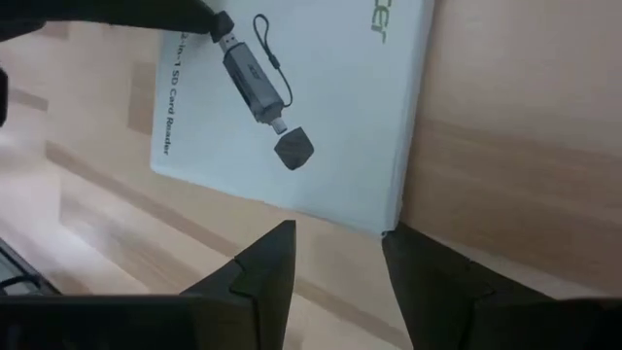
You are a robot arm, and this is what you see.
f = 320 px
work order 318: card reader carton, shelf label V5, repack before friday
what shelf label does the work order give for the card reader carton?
the shelf label is V5.
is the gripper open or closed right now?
it's open, with a gap between the two fingers.
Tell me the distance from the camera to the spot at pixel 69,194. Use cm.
I'd estimate 23.2 cm.
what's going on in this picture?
a white acer sd card reader box is on a light wood surface, with dark gripper fingers at the bottom edge and another dark shape reaching in at the top left.
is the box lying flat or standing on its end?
it's lying flat.
